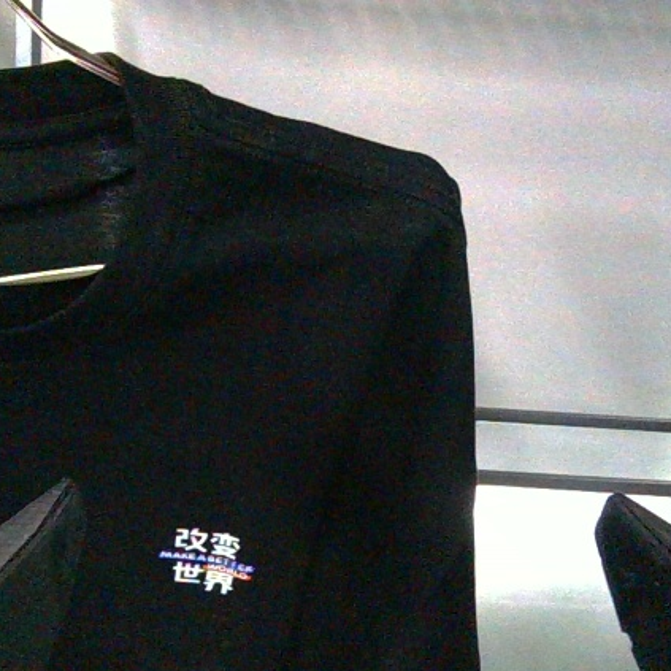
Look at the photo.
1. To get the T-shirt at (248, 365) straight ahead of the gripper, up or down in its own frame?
Down
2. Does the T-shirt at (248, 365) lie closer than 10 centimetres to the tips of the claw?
No
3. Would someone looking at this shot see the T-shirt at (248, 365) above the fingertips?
Yes
